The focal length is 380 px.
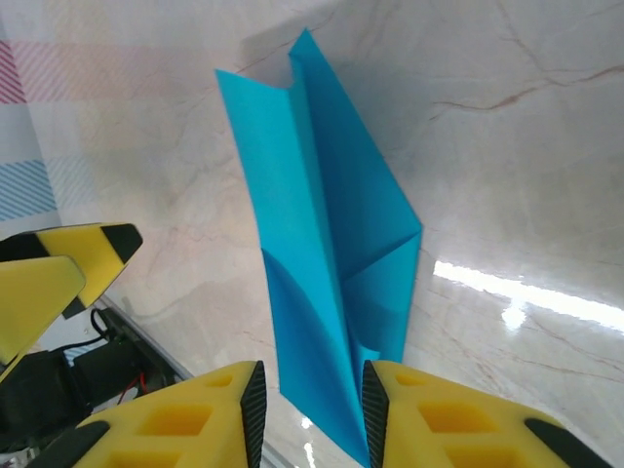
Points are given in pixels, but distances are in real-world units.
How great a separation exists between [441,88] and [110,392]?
465 mm

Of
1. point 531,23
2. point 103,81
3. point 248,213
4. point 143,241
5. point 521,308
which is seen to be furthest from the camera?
point 143,241

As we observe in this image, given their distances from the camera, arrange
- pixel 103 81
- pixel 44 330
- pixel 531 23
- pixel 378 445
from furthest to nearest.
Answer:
pixel 103 81 → pixel 44 330 → pixel 531 23 → pixel 378 445

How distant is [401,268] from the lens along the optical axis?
0.149 meters

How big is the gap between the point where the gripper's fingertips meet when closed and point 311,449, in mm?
180

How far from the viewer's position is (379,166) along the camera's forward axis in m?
0.144

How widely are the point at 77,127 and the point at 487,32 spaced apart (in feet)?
1.403

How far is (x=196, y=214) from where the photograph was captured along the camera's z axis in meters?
0.264

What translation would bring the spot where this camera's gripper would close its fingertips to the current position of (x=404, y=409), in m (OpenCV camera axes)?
(0.015, -0.005, -0.028)

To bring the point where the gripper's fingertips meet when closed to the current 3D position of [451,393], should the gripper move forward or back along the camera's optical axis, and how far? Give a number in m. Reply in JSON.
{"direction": "back", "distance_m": 0.022}

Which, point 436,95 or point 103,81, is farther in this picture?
point 103,81

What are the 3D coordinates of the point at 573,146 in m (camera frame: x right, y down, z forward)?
(0.070, -0.023, 0.099)

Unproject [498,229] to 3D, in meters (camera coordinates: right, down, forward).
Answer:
(0.060, -0.002, 0.119)

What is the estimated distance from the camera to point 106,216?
422mm

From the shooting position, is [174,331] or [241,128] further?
[174,331]

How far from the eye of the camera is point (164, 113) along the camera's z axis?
257 mm

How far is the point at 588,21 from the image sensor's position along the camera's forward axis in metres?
0.090

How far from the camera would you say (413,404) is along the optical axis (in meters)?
0.068

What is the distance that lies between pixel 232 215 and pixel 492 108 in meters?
0.157

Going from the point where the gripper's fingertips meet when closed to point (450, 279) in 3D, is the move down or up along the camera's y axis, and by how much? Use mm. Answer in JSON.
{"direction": "up", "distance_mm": 19}

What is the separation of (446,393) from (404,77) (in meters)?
0.100

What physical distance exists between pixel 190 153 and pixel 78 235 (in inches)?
3.47

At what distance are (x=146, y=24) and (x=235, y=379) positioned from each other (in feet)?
0.808

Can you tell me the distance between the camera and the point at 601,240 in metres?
0.101

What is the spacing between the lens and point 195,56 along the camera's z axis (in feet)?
0.692

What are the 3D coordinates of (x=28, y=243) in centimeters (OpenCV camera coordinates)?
(-17.4, 0.5, 23.7)

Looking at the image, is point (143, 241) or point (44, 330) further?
point (143, 241)
